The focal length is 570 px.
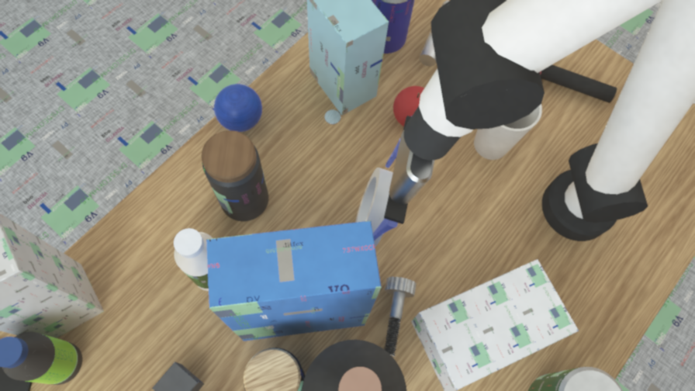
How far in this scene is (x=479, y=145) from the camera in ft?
2.623

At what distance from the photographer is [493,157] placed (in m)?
0.806

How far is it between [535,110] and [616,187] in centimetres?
15.0

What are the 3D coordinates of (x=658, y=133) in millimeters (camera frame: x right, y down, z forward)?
(282, -57, 513)

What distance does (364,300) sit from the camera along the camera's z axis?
56.0 cm

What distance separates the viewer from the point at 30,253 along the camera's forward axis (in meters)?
0.573

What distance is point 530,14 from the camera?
14.79 inches

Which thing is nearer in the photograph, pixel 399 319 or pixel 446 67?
pixel 446 67

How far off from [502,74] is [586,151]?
1.157ft

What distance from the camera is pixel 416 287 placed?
74.4 centimetres

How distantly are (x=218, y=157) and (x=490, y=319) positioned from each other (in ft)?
1.204

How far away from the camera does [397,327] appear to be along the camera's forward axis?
70.1 cm

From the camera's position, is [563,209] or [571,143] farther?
[571,143]

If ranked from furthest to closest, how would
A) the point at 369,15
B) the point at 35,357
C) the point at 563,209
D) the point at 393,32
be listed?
the point at 393,32, the point at 563,209, the point at 369,15, the point at 35,357

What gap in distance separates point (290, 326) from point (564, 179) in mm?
418

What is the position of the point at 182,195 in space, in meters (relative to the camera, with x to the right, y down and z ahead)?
(-0.227, 0.001, 0.778)

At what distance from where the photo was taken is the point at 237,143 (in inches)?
25.50
